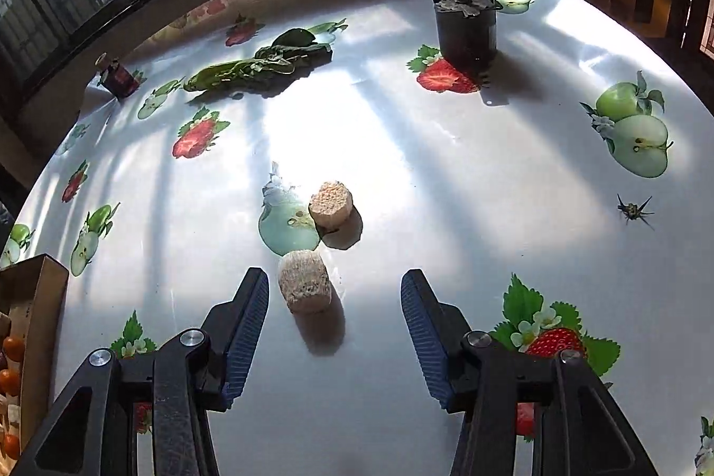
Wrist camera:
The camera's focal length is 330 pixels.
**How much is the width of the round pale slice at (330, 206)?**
28 millimeters

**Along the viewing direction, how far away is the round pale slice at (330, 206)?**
197 millimeters

